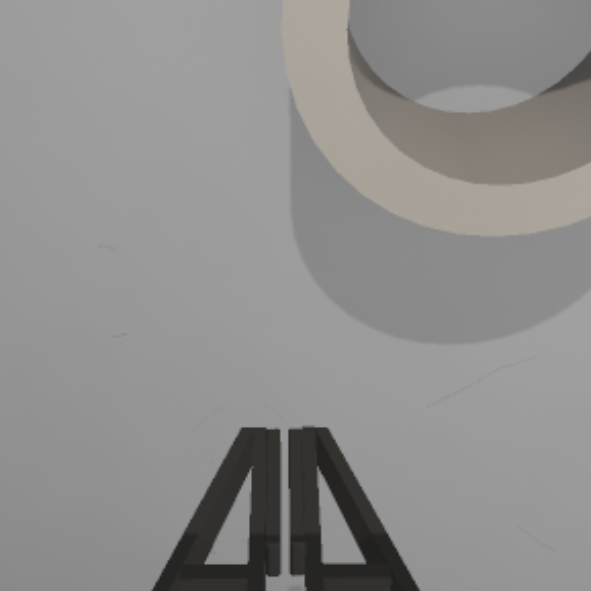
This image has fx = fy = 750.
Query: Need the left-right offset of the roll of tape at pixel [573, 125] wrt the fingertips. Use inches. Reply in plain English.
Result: My estimate is 3.0 in right.
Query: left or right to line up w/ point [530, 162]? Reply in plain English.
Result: Going by the photo, right.
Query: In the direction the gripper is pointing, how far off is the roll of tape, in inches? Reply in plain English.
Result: 4.4 in from the fingertips.
